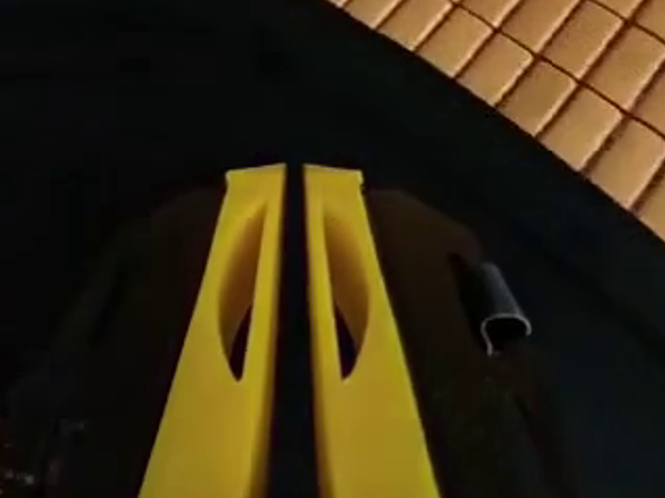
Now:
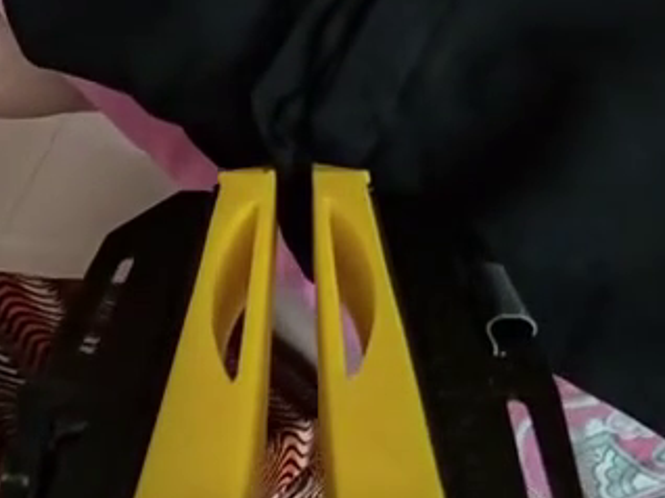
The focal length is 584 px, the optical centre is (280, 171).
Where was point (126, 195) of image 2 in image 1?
hidden
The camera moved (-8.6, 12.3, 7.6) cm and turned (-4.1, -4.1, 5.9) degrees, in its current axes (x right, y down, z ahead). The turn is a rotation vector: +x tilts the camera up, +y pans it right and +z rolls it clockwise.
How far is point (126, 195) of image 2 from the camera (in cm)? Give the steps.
In image 1: hidden, so can't triangulate
Depth by eye ≈ 96.3 cm
